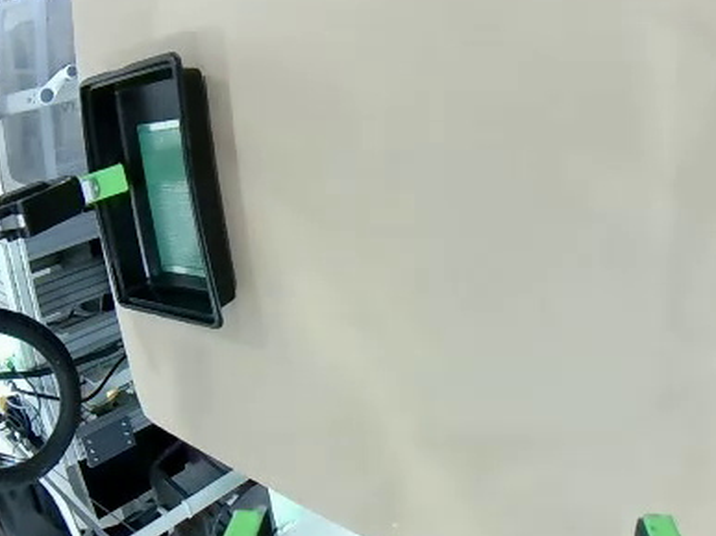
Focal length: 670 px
Q: What's the range from the camera to pixel (685,161) in cm? Tell me briefly.
A: That's 24 cm.
Q: Along the viewing direction, how far away is pixel (65,241) in cm? Tell me briefly.
A: Somewhere near 152 cm.
Q: I need to know: is pixel (272,104) over 20 cm from the camera?
A: Yes.
Q: Of pixel (691,233) and pixel (533,350), which sits deeper in the scene? Tell me briefly.
A: I'd go with pixel (533,350).
Q: Which of pixel (487,39) and pixel (54,28) is the camera farther from? Tell me briefly.
A: It's pixel (54,28).
Q: what is distance between pixel (691,233) and pixel (533,350)
In cm, please. Tell me briefly.
A: Best guess: 10 cm.
